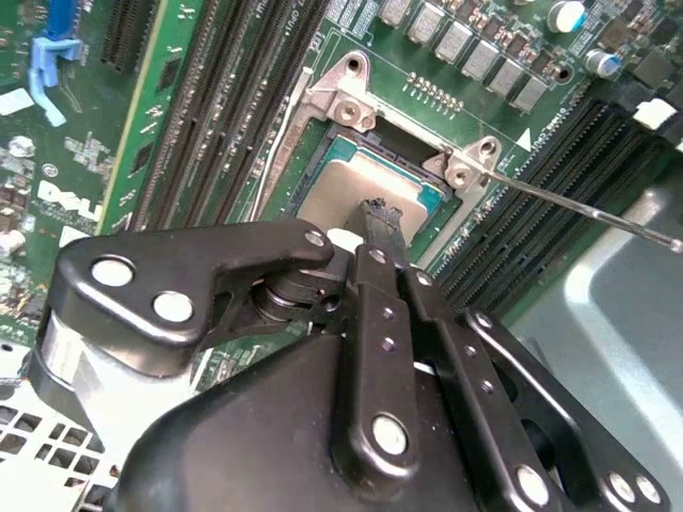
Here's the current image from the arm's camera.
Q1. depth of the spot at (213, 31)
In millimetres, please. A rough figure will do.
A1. 130 mm.

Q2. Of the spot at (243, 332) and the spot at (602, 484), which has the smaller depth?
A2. The spot at (602, 484).

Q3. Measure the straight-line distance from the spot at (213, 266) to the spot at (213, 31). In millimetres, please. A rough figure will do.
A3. 87 mm.

